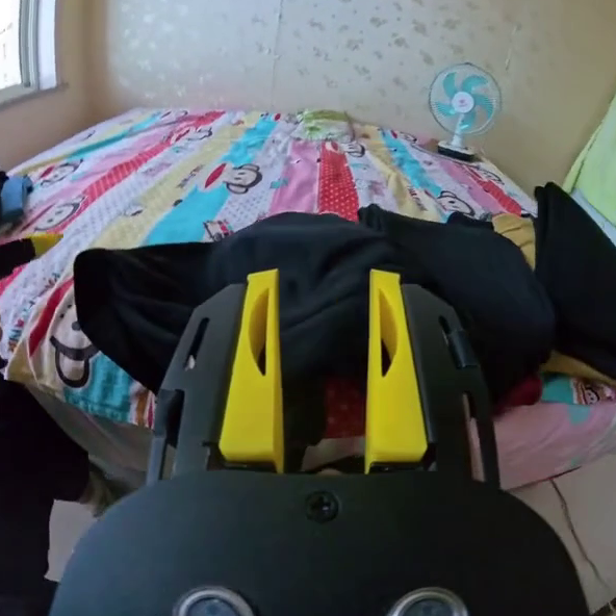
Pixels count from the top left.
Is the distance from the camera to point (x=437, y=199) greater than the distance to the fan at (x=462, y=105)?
No.
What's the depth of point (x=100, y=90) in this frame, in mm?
1309 mm from the camera.
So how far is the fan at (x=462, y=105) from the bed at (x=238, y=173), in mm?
Roughly 1148 mm.
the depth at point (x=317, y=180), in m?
It's about 0.771 m away.
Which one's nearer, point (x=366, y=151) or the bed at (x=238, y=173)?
It looks like the bed at (x=238, y=173) is nearer.
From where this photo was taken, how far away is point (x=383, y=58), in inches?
I'd estimate 46.2 in.
